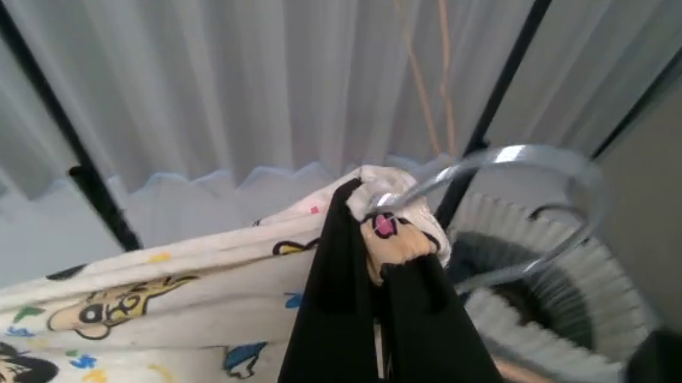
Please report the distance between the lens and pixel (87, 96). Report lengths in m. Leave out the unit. 1.2
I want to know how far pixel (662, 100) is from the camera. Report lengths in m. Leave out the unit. 1.4
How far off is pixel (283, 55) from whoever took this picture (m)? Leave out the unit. 1.2
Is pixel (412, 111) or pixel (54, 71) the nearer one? pixel (54, 71)
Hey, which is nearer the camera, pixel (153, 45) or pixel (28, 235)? pixel (153, 45)
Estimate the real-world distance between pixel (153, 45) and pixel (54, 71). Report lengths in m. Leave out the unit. 0.3
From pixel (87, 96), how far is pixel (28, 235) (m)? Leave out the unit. 0.6
